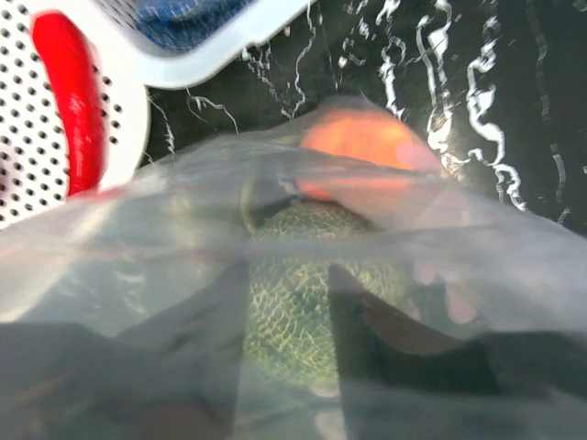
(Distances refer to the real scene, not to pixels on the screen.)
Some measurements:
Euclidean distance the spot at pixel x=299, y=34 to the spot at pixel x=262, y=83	47 millimeters
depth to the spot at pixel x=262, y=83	282 millimeters
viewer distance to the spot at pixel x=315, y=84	285 millimeters
